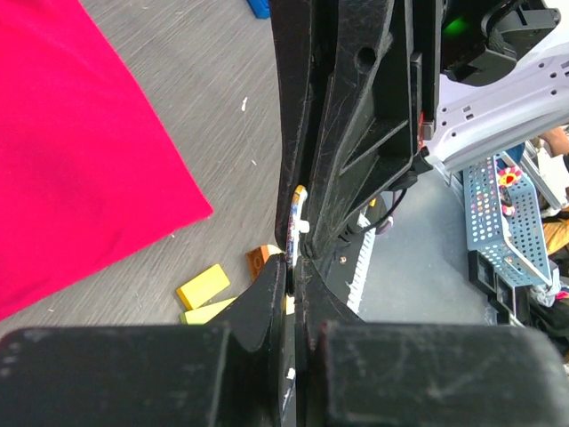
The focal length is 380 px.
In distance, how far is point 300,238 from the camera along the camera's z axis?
0.495 ft

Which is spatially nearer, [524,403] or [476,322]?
[524,403]

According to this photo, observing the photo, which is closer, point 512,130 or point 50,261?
point 50,261

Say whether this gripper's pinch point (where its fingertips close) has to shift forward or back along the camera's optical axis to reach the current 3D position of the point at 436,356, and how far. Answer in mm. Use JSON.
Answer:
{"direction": "back", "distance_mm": 117}

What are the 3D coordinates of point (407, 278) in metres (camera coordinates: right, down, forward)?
(0.205, 0.109, 0.632)

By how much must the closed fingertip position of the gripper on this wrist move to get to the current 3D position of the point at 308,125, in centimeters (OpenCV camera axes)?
(0.9, -5.6, 1.3)

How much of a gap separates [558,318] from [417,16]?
4.056ft

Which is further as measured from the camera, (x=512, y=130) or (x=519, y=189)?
(x=519, y=189)

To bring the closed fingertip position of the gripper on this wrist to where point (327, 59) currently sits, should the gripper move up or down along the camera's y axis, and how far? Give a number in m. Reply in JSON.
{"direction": "up", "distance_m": 0.084}

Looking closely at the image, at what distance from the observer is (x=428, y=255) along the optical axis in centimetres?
69.9

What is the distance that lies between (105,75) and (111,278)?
0.22 m

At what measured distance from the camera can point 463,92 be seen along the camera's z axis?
17.89 inches

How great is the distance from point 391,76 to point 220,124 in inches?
14.15

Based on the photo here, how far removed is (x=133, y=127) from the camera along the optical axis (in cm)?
41.3

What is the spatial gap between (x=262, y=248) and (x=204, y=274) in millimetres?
72

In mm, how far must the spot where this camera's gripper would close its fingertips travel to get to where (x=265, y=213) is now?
345

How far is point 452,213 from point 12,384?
2.870 feet

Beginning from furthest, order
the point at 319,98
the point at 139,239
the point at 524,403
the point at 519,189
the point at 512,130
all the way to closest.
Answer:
the point at 519,189, the point at 512,130, the point at 139,239, the point at 319,98, the point at 524,403

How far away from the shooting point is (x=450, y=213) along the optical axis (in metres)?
0.81

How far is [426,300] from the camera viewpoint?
2.114 ft

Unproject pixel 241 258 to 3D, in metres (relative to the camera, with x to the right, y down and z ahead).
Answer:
(-0.049, 0.052, 0.445)

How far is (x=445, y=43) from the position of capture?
0.26 metres

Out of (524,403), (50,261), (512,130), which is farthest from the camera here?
(512,130)

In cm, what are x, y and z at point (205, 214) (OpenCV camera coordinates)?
(-8.7, 0.2, 42.9)

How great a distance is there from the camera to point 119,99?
415 mm

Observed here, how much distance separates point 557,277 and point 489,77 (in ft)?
4.08

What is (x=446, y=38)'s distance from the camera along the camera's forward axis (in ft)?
0.85
